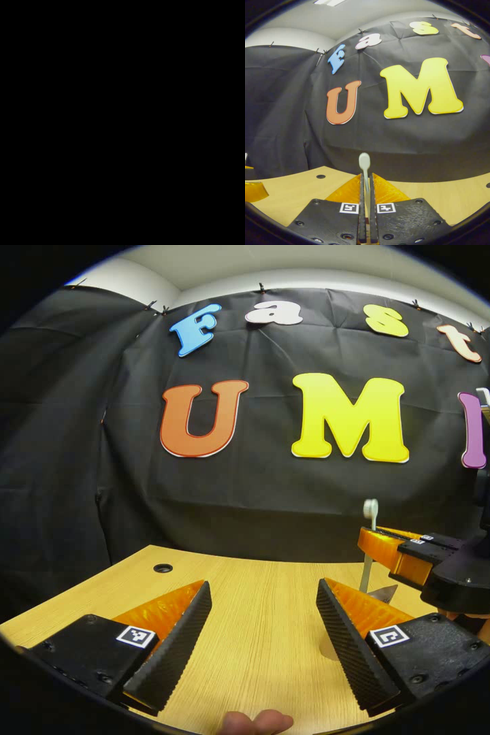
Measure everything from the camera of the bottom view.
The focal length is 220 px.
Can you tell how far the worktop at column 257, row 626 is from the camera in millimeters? 290
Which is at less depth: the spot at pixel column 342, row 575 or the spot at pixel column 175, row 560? spot at pixel column 342, row 575
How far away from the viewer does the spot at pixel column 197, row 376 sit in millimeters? 613
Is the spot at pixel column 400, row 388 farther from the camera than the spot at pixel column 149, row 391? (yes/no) no
